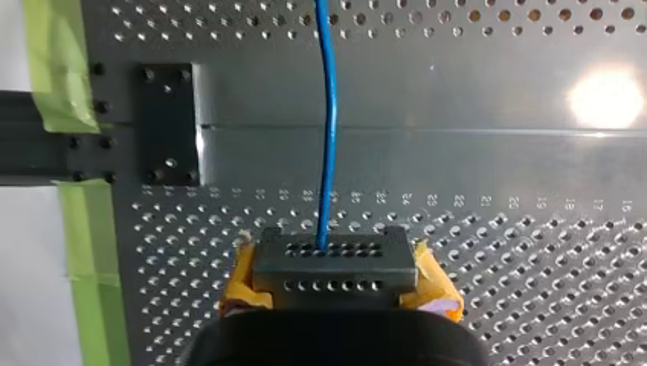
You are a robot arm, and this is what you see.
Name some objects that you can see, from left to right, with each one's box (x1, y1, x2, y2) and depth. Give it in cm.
green tape: [23, 0, 99, 133]; 37.4 cm
green tape: [58, 180, 130, 366]; 40.8 cm
black metal bracket: [133, 64, 200, 186]; 36.8 cm

